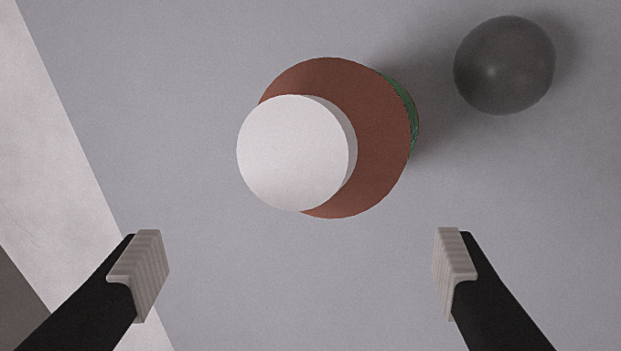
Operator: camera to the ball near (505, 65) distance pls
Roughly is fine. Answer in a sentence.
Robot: From the viewpoint of this photo, the ball near (505, 65) is 17 centimetres away.
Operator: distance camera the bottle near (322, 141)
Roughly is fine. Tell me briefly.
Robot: The bottle near (322, 141) sits 11 centimetres from the camera.
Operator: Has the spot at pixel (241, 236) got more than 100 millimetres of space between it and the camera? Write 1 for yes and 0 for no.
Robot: 1
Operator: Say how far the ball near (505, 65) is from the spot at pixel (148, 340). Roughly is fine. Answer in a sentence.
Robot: In the real scene, the ball near (505, 65) and the spot at pixel (148, 340) are separated by 27 centimetres, point to point.
